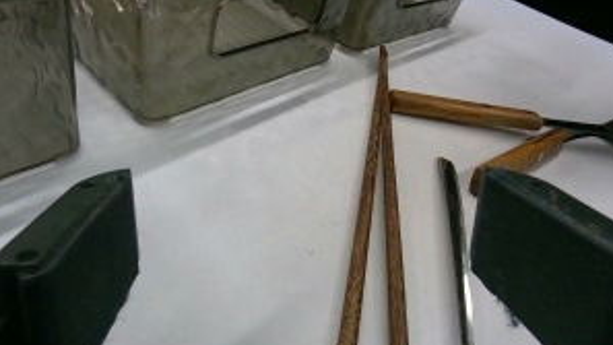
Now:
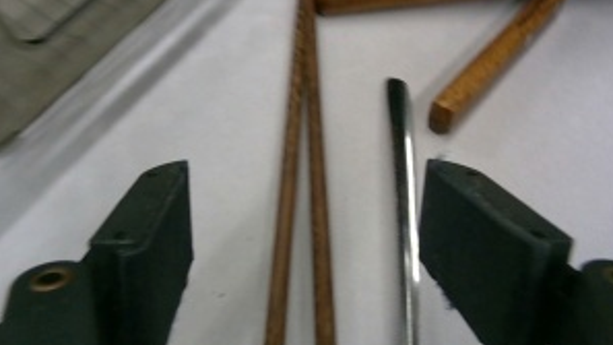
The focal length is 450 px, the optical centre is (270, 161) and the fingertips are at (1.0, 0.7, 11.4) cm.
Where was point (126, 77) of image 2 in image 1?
[249, 110]
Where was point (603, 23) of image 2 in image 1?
[592, 166]
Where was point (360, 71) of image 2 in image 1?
[420, 148]
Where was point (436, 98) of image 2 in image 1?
[475, 172]
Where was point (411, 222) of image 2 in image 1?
[466, 247]
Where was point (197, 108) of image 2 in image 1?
[300, 138]
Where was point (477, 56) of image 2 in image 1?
[506, 152]
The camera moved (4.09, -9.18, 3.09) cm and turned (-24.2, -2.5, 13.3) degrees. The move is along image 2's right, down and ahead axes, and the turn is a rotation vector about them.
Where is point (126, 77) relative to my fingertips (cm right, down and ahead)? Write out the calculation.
In image 1: (249, 110)
Lens distortion: small
Corrected for the turn = (249, 110) rotated by (24.2, 2.5, -13.3) degrees = (230, -98)
Shift in y = -98 - 77 = -175 px
Pixels from centre = -98 - 161 = -259 px
Depth = (focal length * move down - pixels from centre * move ahead) / shift = (450 * (-9.18) - (-259) * 3.09) / (-175) = (-4131 - (-800.31)) / (-175) = -3330.69 / (-175) = 19.0 cm
Right of the camera = (x - centre x) * depth / focal length = (126 - 270) * 19.0 / 450 = -6.1 cm
Down from the camera = (y - centre y) * depth / focal length = (77 - 161) * 19.0 / 450 = -3.5 cm
From the fingertips = (right, down, depth) - fingertips = (-6.1, -3.5, 19.0) - (1.0, 0.7, 11.4) = (-7.1, -4.2, 7.6) cm
Is that point where the fingertips would close? no
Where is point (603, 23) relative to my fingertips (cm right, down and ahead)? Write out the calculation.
In image 1: (592, 166)
Lens distortion: small
Corrected for the turn = (592, 166) rotated by (24.2, 2.5, -13.3) degrees = (636, -132)
Shift in y = -132 - 23 = -155 px
Pixels from centre = -132 - 161 = -293 px
Depth = (focal length * move down - pixels from centre * move ahead) / shift = (450 * (-9.18) - (-293) * 3.09) / (-155) = (-4131 - (-905.37)) / (-155) = -3225.63 / (-155) = 20.8 cm
Right of the camera ≈ 15.6 cm
Down from the camera ≈ -6.5 cm
From the fingertips = (right, down, depth) - fingertips = (15.6, -6.5, 20.8) - (1.0, 0.7, 11.4) = (14.6, -7.2, 9.4) cm
Is that point where the fingertips would close? no
